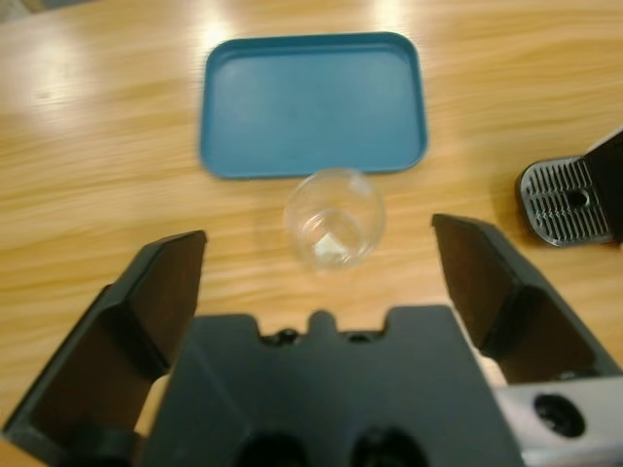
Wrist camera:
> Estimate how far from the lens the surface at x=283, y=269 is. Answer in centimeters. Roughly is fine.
28
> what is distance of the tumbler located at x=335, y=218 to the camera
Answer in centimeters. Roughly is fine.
29
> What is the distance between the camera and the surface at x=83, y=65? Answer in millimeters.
335
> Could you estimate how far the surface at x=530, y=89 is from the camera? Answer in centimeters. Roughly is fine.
32
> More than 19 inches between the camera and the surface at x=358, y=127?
no
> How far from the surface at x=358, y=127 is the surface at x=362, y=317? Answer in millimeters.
199
